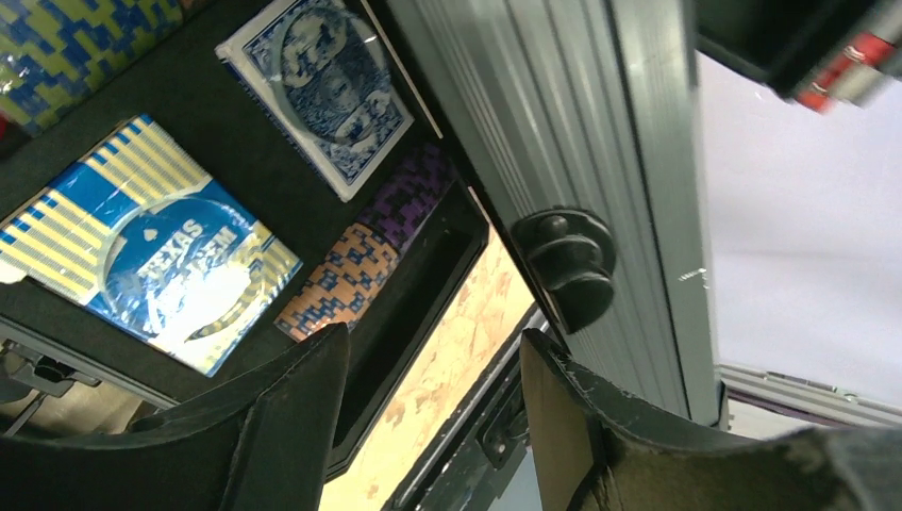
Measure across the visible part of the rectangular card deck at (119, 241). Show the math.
Actual size ~ 9.1 cm
Edges: (55, 180), (232, 348)
Apparent size = sqrt((232 - 55)**2 + (348 - 180)**2) = 244 px
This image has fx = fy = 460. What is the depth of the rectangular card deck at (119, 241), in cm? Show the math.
Depth = focal length * actual size / apparent size = 460 * 9.1 / 244 = 17.2 cm
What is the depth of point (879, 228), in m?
0.49
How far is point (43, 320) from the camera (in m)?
0.16
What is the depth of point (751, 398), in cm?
69.5
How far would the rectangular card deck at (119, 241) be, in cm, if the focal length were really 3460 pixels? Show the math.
Depth = focal length * actual size / apparent size = 3460 * 9.1 / 244 = 129.0 cm
